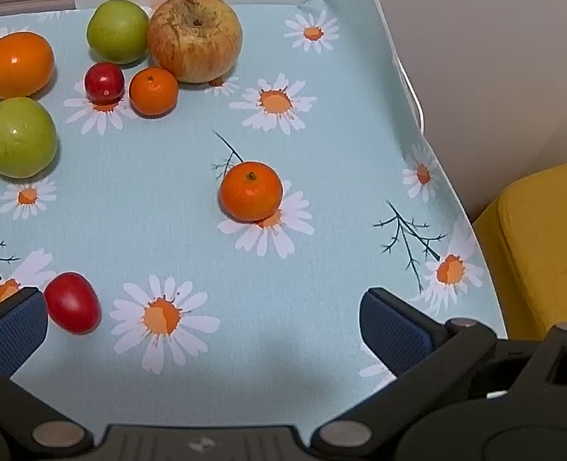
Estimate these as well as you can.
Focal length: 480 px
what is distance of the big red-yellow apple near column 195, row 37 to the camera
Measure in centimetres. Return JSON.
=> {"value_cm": 32.6}
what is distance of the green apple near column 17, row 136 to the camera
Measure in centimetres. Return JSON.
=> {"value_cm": 27.3}
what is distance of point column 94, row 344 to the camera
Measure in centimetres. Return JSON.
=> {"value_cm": 26.1}
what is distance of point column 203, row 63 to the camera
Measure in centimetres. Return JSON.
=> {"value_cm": 33.8}
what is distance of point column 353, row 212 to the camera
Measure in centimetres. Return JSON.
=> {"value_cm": 33.3}
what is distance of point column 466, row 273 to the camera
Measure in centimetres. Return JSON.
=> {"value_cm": 31.5}
